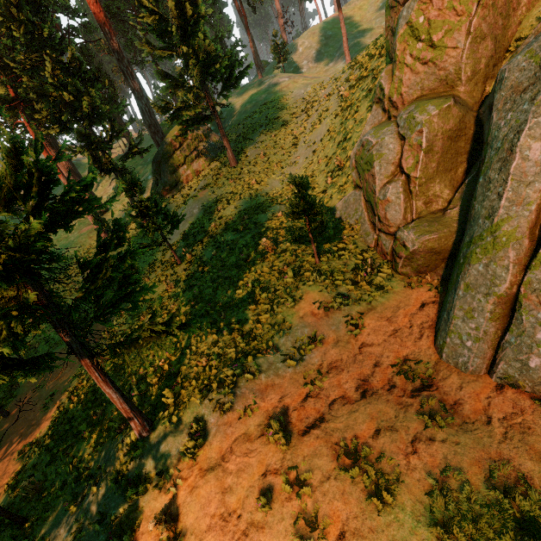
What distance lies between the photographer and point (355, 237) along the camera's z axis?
12.3 metres

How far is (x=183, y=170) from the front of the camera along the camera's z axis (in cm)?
3208

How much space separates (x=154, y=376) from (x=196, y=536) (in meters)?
5.54

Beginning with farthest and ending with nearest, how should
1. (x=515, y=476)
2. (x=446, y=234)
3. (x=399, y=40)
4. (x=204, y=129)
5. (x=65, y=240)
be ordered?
(x=65, y=240) → (x=204, y=129) → (x=399, y=40) → (x=446, y=234) → (x=515, y=476)

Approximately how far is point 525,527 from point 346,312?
20.0 feet

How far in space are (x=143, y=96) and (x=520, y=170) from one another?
117ft

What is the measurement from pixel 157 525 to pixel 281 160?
2363cm

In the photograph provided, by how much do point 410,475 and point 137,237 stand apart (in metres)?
28.9

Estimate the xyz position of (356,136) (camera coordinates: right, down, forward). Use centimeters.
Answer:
(459, -719, 1478)

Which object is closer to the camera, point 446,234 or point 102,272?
point 102,272

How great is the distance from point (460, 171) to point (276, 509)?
36.8 feet

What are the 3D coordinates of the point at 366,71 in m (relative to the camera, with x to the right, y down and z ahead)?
(5.50, -11.39, 15.80)

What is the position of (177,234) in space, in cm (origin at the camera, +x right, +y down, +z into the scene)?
(-812, -314, 2421)

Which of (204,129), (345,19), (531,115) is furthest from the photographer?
(345,19)

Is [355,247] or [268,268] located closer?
[355,247]

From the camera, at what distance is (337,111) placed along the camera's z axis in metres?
19.6

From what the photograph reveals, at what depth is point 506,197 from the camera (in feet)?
20.4

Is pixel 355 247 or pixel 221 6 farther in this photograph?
pixel 221 6

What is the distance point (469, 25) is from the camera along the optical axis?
8.45 meters

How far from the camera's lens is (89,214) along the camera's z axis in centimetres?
703

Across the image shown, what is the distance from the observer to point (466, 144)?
899 cm

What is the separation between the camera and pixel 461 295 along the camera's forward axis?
707cm

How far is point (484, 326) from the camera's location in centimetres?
664
